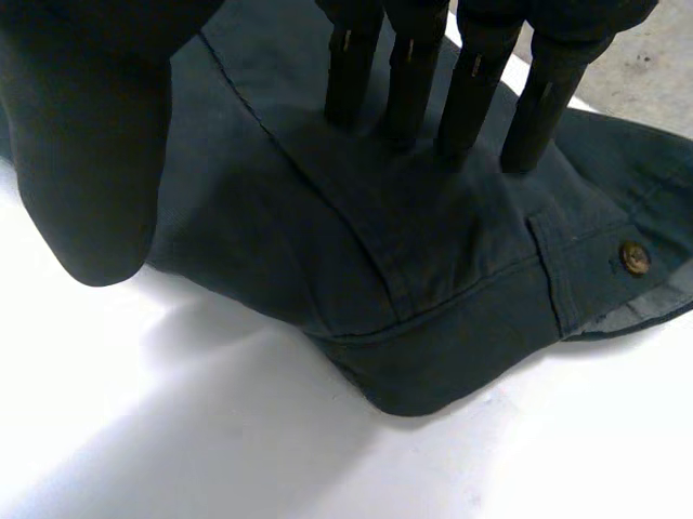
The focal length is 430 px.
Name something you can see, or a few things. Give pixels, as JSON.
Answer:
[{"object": "waistband button", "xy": [633, 258]}]

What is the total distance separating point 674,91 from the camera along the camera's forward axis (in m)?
0.525

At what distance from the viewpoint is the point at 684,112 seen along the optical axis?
526 mm
